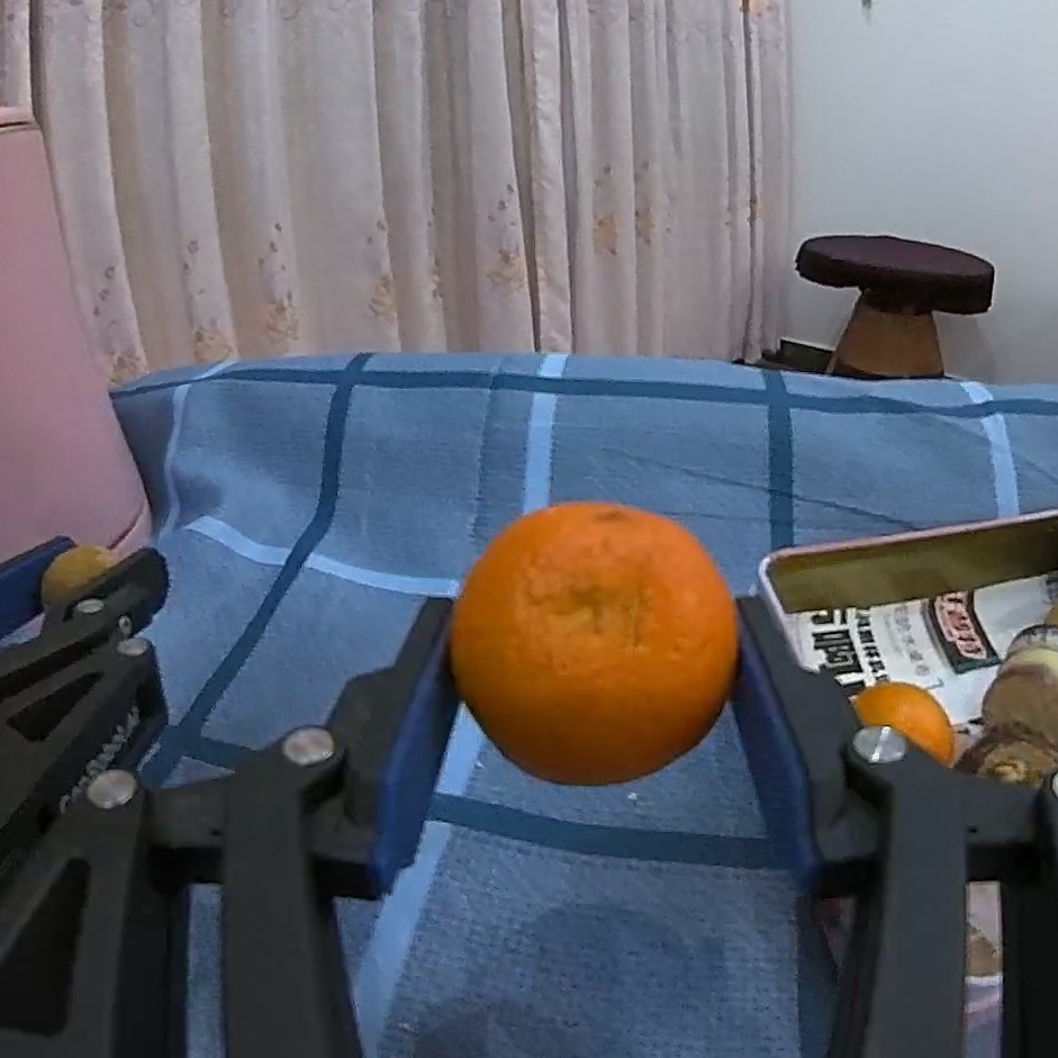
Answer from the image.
1. Before I pick it up, is the large orange located at (594, 624) wider than 0.032 m? (Y/N)
Y.
2. Please tell me the depth of the large orange located at (594, 624) as seen from the camera.
0.094 m.
